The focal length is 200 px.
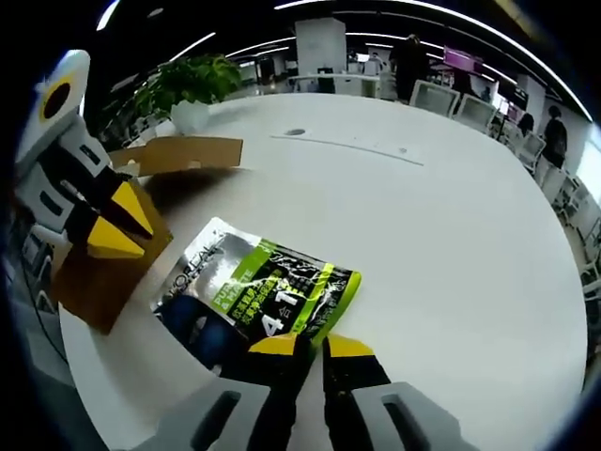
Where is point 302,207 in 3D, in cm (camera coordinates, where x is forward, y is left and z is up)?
(20.8, 0.7, 3.6)

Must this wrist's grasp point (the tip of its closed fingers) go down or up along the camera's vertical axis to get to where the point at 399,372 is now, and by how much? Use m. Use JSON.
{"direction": "down", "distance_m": 0.032}

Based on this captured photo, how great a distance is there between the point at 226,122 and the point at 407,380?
704mm

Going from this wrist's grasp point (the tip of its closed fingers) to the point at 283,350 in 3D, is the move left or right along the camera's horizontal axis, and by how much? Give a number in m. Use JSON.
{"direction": "left", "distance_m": 0.023}

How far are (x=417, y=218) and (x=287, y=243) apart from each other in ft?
0.449

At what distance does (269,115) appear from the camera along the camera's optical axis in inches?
19.64

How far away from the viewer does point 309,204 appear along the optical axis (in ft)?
0.690

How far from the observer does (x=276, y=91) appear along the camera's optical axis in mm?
3909

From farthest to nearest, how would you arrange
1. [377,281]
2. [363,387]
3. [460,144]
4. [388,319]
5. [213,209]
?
[460,144]
[213,209]
[377,281]
[388,319]
[363,387]

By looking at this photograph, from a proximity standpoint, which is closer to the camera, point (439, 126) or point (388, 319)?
point (388, 319)

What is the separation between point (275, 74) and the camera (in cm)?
390.8

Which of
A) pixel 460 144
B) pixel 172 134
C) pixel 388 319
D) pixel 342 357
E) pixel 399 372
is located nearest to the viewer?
pixel 342 357

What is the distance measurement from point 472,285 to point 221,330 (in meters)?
0.215

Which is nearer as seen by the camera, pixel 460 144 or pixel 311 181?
pixel 311 181

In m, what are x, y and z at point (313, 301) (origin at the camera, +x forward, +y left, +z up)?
(0.137, -0.003, -0.043)

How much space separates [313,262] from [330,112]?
49.6cm

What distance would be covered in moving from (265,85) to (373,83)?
10.577 feet

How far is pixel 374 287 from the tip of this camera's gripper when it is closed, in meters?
0.046

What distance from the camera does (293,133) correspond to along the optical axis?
0.360 metres

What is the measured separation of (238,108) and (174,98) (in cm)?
36.7

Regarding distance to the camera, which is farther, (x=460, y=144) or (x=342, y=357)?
(x=460, y=144)

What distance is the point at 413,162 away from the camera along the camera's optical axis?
27.0cm

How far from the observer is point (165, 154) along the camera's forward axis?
146mm

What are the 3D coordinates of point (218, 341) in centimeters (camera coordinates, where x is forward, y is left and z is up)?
(11.9, 6.5, -7.2)

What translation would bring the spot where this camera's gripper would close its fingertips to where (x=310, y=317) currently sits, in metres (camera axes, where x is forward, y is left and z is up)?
(0.002, 0.011, 0.003)

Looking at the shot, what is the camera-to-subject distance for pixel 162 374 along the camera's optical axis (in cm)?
9.9

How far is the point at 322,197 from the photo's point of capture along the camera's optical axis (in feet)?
0.710
